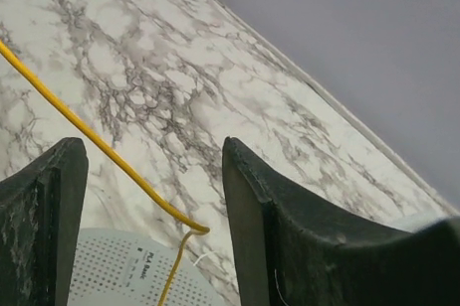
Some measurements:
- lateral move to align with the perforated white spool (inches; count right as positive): -1.2
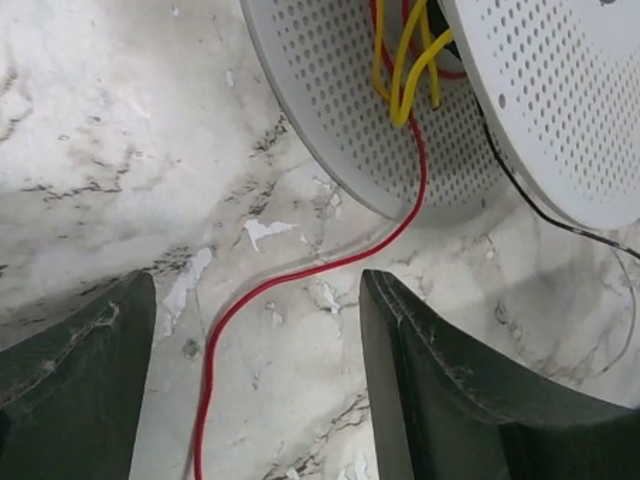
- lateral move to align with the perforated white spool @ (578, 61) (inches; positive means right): 3.6
